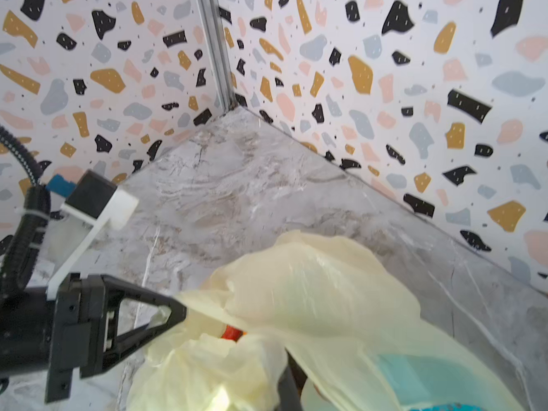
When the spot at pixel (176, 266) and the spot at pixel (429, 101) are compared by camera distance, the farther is the spot at pixel (176, 266).
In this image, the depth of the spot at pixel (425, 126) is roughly 17 in.
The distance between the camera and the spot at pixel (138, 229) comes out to 21 in.
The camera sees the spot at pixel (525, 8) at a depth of 11 in.
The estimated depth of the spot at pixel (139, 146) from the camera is 26 in.
